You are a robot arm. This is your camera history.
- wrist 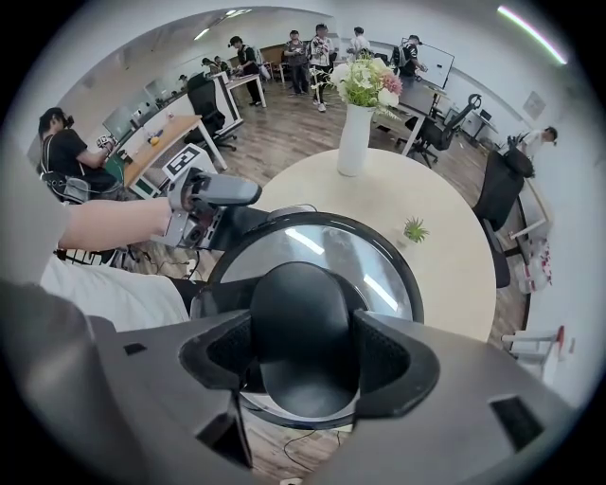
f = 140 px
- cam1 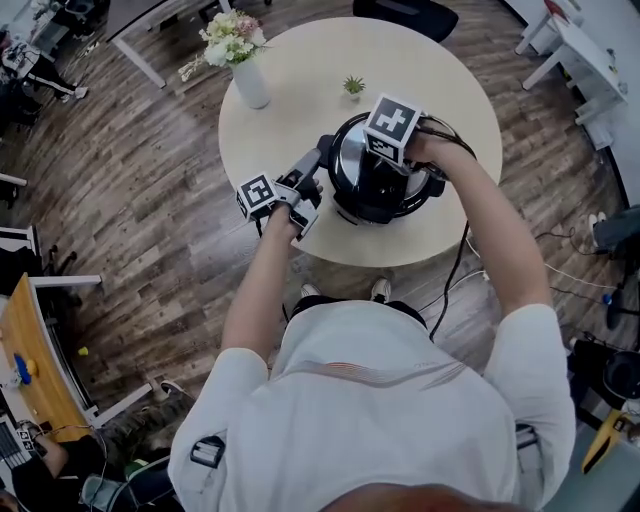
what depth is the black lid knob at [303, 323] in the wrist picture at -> 9.0 cm
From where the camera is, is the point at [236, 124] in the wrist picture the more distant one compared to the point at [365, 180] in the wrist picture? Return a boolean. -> true
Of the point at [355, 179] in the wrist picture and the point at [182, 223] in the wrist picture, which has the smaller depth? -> the point at [182, 223] in the wrist picture
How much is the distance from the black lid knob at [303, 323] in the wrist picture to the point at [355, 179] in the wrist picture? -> 51.3 cm
